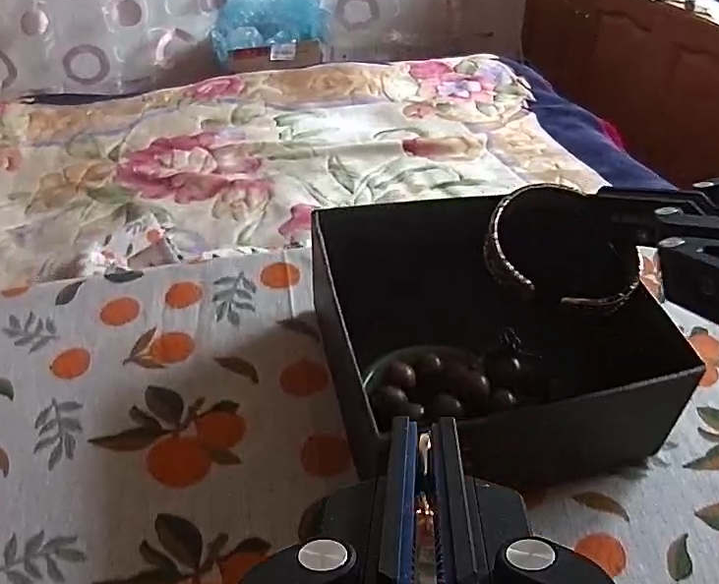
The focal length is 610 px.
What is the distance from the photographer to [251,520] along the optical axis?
0.691 feet

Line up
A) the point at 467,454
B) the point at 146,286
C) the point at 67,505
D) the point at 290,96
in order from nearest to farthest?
the point at 467,454 < the point at 67,505 < the point at 146,286 < the point at 290,96

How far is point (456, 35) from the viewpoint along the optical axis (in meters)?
2.055

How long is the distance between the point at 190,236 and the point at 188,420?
633 mm

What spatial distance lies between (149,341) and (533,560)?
24.3 centimetres

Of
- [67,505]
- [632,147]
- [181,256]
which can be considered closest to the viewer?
[67,505]

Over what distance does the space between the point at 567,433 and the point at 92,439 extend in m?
0.189

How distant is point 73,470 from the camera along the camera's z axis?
0.729ft

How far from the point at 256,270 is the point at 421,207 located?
0.331ft

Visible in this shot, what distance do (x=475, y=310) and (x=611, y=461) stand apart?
0.101m

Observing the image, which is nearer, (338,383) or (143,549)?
(143,549)

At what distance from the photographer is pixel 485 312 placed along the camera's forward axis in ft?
0.947

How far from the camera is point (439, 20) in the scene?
2001mm

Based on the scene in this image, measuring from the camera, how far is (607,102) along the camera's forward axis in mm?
1786

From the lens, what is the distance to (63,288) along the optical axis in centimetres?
30.8

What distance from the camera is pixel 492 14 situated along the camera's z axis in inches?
80.43

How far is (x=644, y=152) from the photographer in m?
1.665

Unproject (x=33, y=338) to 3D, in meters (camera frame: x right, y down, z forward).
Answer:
(-0.168, 0.024, 0.279)

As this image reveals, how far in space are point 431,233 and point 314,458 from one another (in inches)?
4.58

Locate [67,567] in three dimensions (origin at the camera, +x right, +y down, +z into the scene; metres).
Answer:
(-0.110, 0.101, 0.189)

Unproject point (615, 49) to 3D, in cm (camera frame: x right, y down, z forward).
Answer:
(79.4, -77.2, 168.2)

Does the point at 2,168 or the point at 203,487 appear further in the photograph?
the point at 2,168
